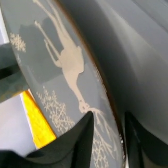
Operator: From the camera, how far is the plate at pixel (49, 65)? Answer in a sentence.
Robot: The estimated depth of the plate at pixel (49, 65) from the camera is 19.5 cm.
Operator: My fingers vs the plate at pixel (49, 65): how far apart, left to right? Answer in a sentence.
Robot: The lateral shift required before the jaws line up with the plate at pixel (49, 65) is 5.8 cm left.
